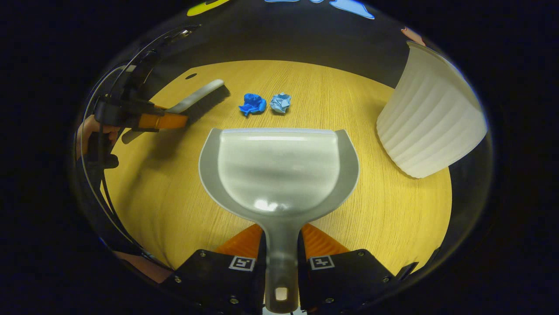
- the point at [359, 99] camera distance: 30 centimetres
- distance the point at [359, 99] to the light wood-grain desktop at pixel [393, 210]: 32 centimetres
- Euclidean the point at [348, 112]–the light grey plastic dustpan at pixel [279, 170]: 23 centimetres
- the light wood-grain desktop at pixel [393, 210] camera distance: 17 centimetres
